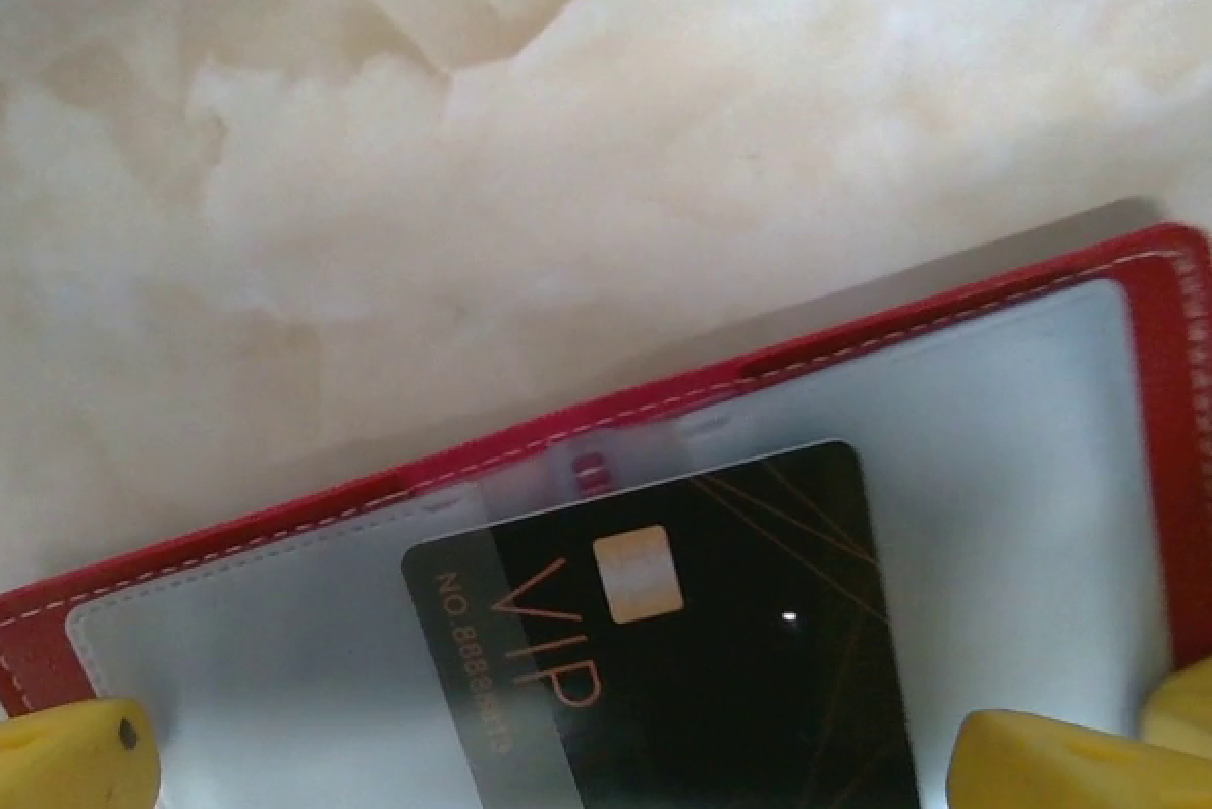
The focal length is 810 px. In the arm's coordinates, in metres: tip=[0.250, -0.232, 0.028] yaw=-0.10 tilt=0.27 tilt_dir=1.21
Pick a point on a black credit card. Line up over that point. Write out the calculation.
Black credit card: at (667, 655)
Where the gripper would land: (549, 715)
Offset right in the image ≈ 0.014 m
Offset up in the image ≈ 0.008 m
Image right, in the arm's axes = (cos(yaw), sin(yaw)) = (cos(-0.10), sin(-0.10)) = (0.995, -0.100)
Image up, in the arm's axes = (-sin(yaw), cos(yaw)) = (0.100, 0.995)
Move = offset right * image right + offset up * image up = 0.014 * (0.995, -0.100) + 0.008 * (0.100, 0.995) = (0.015, 0.007) m
Target = tip + move = (0.250, -0.232) + (0.015, 0.007) = (0.265, -0.225) m
Length of the move = sqrt(0.015^2 + 0.007^2) = 0.017 m
Lined up already (within 0.02 m)? 0.017 < 0.02, so yes
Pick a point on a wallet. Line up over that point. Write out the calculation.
Wallet: at (1023, 410)
Where the gripper would land: (549, 715)
Offset right in the image ≈ 0.059 m
Offset up in the image ≈ 0.038 m
Image right, in the arm's axes = (cos(yaw), sin(yaw)) = (cos(-0.10), sin(-0.10)) = (0.995, -0.100)
Image up, in the arm's axes = (-sin(yaw), cos(yaw)) = (0.100, 0.995)
Move = offset right * image right + offset up * image up = 0.059 * (0.995, -0.100) + 0.038 * (0.100, 0.995) = (0.063, 0.032) m
Target = tip + move = (0.250, -0.232) + (0.063, 0.032) = (0.313, -0.200) m
Length of the move = sqrt(0.063^2 + 0.032^2) = 0.071 m
Lined up already (within 0.02 m)? 0.071 >= 0.02, so no
